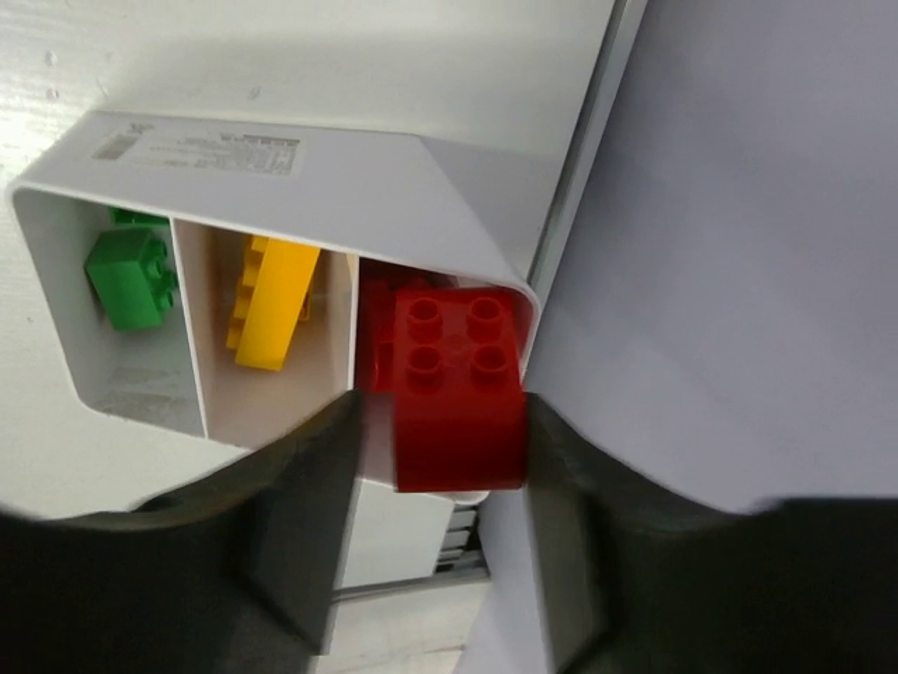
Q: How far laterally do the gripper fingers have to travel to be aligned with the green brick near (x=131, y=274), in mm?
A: 127 mm to the left
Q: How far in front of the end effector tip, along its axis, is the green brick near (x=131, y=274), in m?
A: Approx. 0.075 m
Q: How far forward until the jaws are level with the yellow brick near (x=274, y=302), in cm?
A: Approx. 6.7 cm
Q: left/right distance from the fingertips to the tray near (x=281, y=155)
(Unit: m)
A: 0.062 m to the left
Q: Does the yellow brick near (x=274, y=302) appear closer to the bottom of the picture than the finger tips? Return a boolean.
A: False
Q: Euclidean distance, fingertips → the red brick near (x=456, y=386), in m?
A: Approx. 0.018 m
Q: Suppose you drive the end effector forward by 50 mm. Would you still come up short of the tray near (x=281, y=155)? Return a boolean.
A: True
